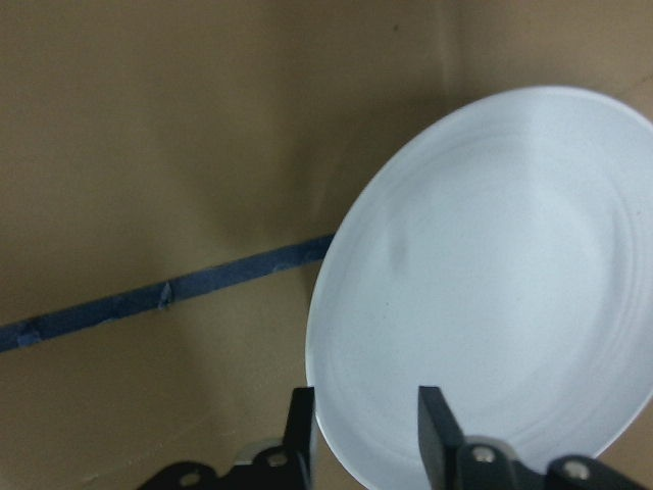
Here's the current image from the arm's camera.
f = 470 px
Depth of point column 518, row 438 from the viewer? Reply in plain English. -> About 0.267 m.
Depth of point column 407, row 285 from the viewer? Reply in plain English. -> About 0.219 m.
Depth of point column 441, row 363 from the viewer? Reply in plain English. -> About 0.237 m.
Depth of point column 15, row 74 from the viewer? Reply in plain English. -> About 0.158 m.
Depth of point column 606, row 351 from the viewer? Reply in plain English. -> About 0.269 m.
